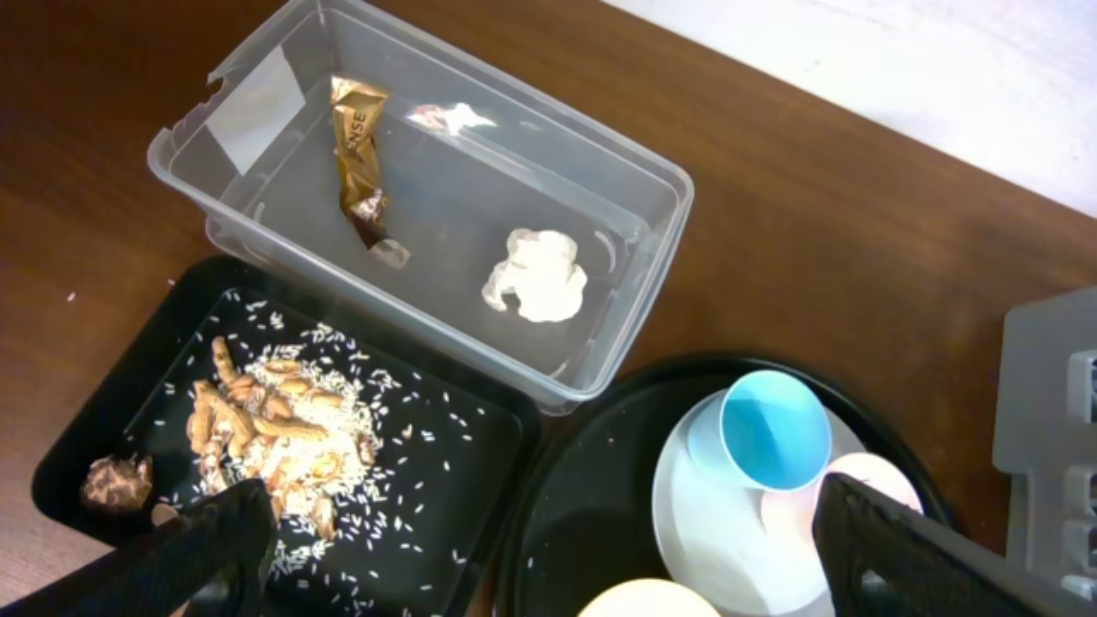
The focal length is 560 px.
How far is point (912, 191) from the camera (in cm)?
56.4
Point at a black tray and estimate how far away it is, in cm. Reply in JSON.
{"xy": [580, 547], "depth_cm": 39.9}
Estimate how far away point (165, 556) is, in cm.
6.9
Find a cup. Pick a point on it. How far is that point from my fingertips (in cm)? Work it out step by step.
Where the fingertips would meet: pixel (544, 506), depth: about 9.5 cm
Cup: pixel (760, 431), depth: about 38.2 cm
Forward = object depth - fingertip depth = 38.2 - 9.5 = 28.7 cm
Right of the fingertips: about 14.6 cm
Down from the fingertips: about 5.0 cm
Straight-line distance = sqrt(forward^2 + right^2 + down^2) = sqrt(28.7^2 + 14.6^2 + 5.0^2) = 32.6 cm
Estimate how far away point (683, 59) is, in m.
0.571
